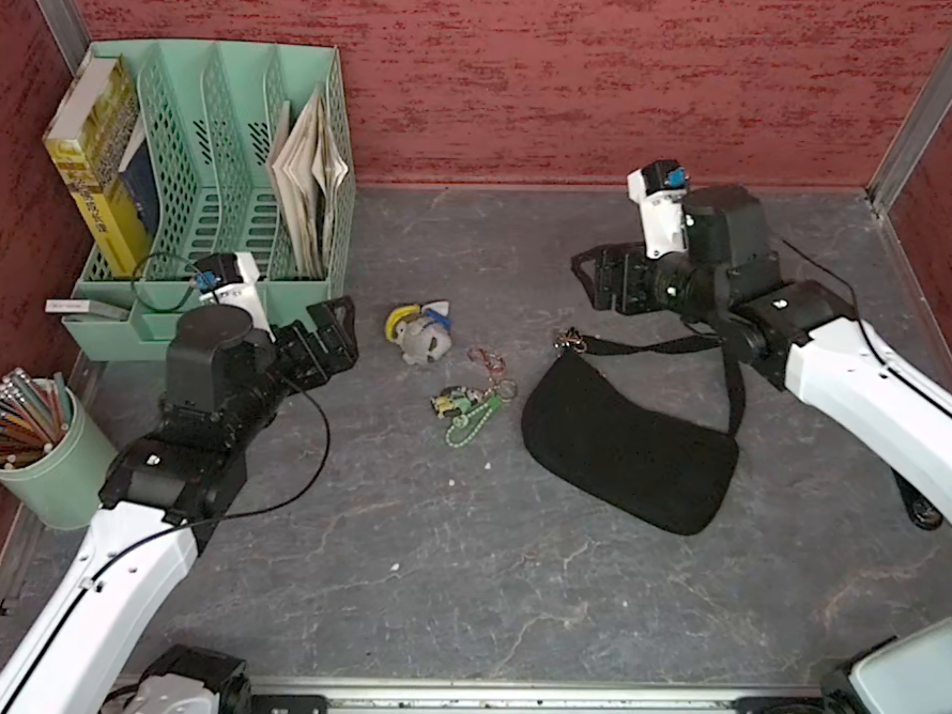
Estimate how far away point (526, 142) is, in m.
1.201
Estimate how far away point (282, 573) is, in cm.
86.0
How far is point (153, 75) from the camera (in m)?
1.019
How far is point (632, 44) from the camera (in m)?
1.065
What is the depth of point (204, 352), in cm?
55.9
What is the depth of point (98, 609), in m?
0.474
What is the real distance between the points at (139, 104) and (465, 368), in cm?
54.1
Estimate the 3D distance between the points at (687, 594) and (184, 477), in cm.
57.4
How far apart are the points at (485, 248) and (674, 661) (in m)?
0.594
